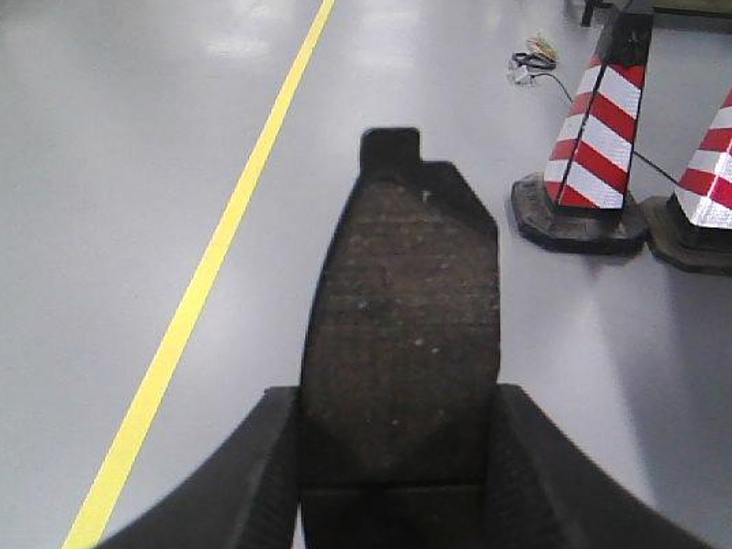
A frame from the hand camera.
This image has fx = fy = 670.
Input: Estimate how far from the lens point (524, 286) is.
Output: It's roughly 1742 mm from the lens.
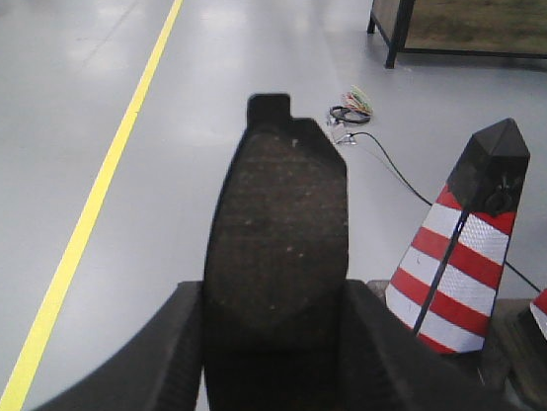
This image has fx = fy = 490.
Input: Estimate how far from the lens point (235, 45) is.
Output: It's roughly 2982 mm from the lens.
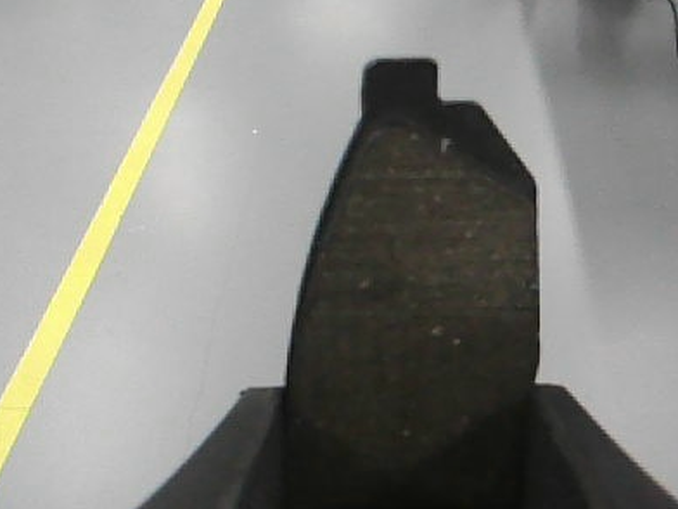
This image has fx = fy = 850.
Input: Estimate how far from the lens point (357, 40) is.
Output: It's roughly 2545 mm from the lens.
